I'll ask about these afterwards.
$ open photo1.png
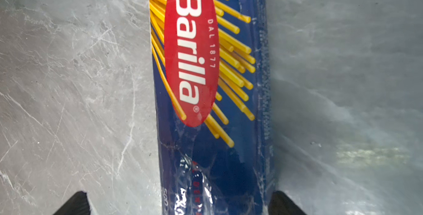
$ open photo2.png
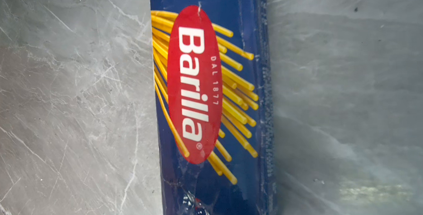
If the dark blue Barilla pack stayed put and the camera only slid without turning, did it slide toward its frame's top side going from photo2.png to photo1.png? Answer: no
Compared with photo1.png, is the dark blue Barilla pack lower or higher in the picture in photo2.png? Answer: lower
